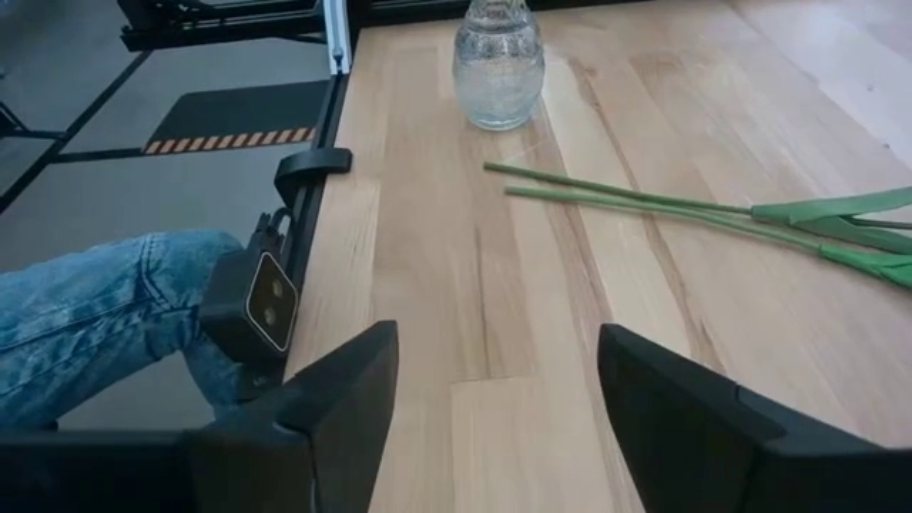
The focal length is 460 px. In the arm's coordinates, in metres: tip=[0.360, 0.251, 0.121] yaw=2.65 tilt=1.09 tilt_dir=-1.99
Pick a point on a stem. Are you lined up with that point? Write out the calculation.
Stem: at (676, 201)
Where the gripper would land if it went straight down: (525, 492)
Gap right in the image ≈ 0.119 m
Gap up in the image ≈ 0.180 m
Image right, in the arm's axes = (cos(yaw), sin(yaw)) = (cos(2.65), sin(2.65)) = (-0.882, 0.472)
Image up, in the arm's axes = (-sin(yaw), cos(yaw)) = (-0.472, -0.882)
Move = gap right × image right + gap up × image up = 0.119 × (-0.882, 0.472) + 0.180 × (-0.472, -0.882) = (-0.190, -0.103) m
Goal = tip + move = (0.360, 0.251) + (-0.190, -0.103) = (0.170, 0.148) m
Length of the move = √((-0.190)² + (-0.103)²) = 0.216 m
Lined up (within 0.02 m)? 0.216 ≥ 0.02, so no
